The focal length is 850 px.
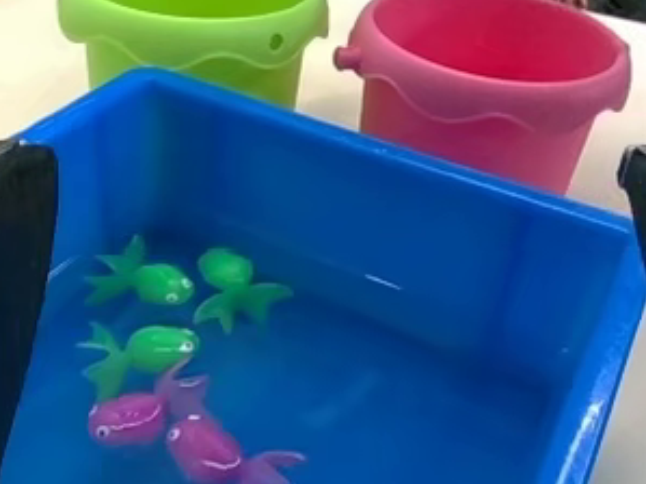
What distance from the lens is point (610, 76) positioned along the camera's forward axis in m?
0.329

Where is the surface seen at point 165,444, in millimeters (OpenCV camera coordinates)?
(-48, 61, 259)

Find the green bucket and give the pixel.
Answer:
[193, 14]

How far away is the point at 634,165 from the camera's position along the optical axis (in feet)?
0.326

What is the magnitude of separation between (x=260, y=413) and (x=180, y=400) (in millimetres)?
26

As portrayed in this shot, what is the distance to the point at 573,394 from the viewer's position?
21.3 centimetres

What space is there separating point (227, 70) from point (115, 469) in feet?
0.516

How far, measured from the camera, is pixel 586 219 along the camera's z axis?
25.7 cm

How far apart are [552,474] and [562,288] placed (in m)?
0.088

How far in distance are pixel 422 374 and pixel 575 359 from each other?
0.051 meters

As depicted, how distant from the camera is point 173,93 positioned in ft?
1.004

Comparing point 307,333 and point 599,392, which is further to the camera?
point 307,333

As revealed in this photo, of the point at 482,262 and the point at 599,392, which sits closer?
the point at 599,392

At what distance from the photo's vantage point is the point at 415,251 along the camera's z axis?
0.289 meters

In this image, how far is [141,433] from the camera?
25.5cm

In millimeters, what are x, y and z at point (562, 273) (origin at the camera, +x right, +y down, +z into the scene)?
(75, 10, 268)

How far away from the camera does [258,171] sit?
30.5 cm
